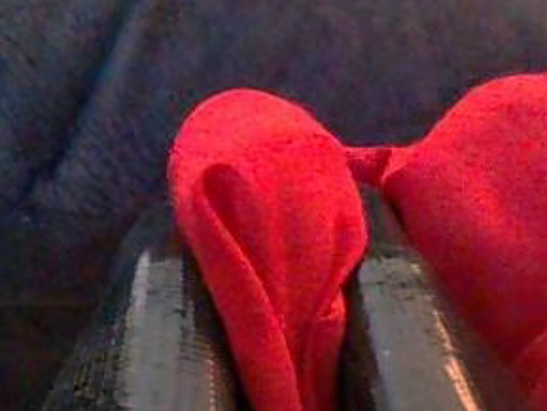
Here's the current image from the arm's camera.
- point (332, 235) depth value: 7.3 centimetres
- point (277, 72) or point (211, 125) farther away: Point (277, 72)
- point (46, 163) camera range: 15.6 centimetres
